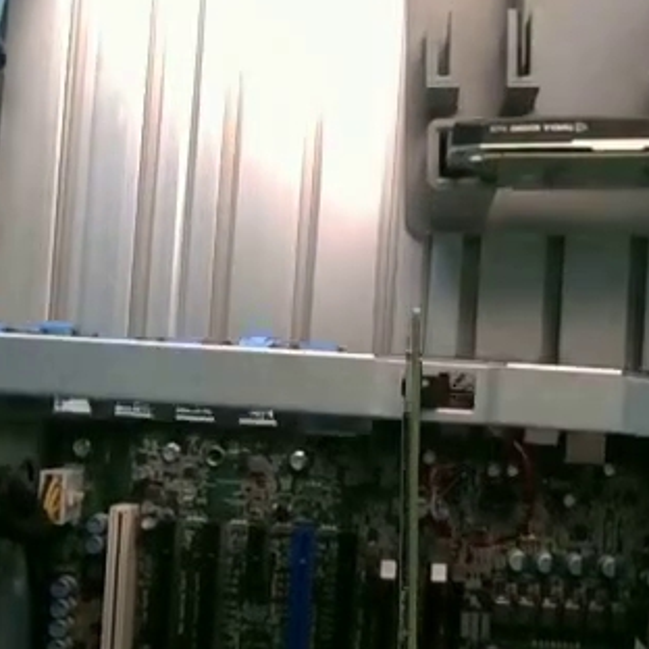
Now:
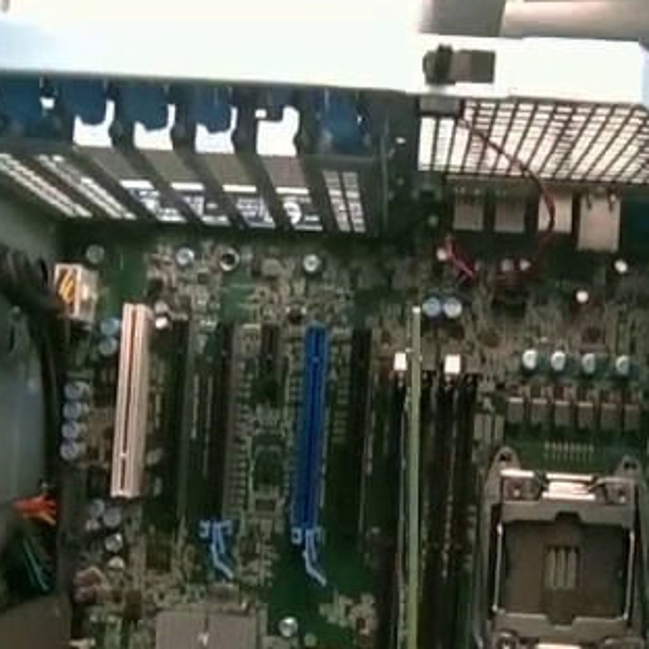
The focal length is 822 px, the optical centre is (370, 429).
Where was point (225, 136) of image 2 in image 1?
hidden
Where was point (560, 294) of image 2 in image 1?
[547, 491]
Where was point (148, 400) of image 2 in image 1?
[136, 596]
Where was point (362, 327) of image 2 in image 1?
[349, 527]
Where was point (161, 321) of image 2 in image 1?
[147, 521]
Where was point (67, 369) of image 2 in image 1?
[53, 566]
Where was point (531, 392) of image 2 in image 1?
[518, 589]
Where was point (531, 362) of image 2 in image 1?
[518, 565]
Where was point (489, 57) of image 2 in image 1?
[469, 384]
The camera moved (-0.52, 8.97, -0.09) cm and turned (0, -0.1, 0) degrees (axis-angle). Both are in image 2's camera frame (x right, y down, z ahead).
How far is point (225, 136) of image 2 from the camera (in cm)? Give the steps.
Same point in image 1: hidden, so can't triangulate
Estimated depth ≈ 27.0 cm
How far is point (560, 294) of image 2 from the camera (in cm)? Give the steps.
Same point in image 1: (547, 491)
Lens distortion: small
Corrected for the turn = (547, 491) rotated by (0, 0.1, 0) degrees = (549, 491)
Disparity in y = 491 - 294 = 197 px
Pixels from centre = 491 - 429 = 62 px
Depth = (focal length * move down - pixels from centre * move ahead) / disparity = (822 * 8.97 - 62 * (-0.09)) / 197 = (7373.34 - (-5.58)) / 197 = 7378.92 / 197 = 37.5 cm
